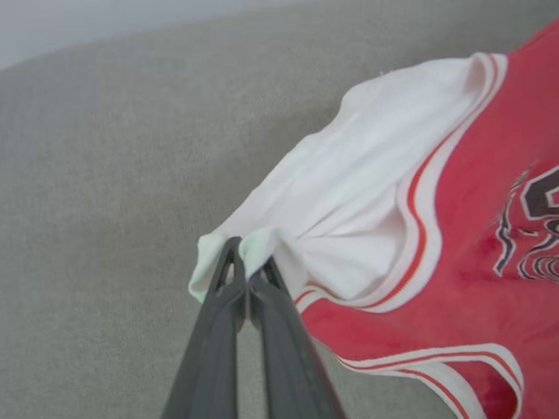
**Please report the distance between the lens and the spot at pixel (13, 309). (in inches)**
8.7 in

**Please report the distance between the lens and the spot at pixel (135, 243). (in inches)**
9.1 in

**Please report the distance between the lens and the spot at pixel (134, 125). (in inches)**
10.0 in

